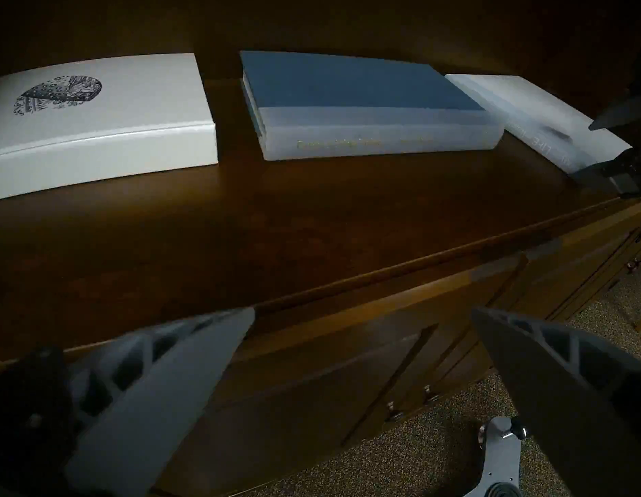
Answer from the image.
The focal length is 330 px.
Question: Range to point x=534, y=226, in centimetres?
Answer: It's about 25.3 centimetres away.

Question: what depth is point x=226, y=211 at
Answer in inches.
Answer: 8.6 inches.

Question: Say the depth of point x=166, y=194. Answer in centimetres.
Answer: 22.2 centimetres from the camera.

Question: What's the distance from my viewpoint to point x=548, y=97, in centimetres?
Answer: Close to 43.8 centimetres.

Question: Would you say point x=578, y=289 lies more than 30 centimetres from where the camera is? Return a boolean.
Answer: True

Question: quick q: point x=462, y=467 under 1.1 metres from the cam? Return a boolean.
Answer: True

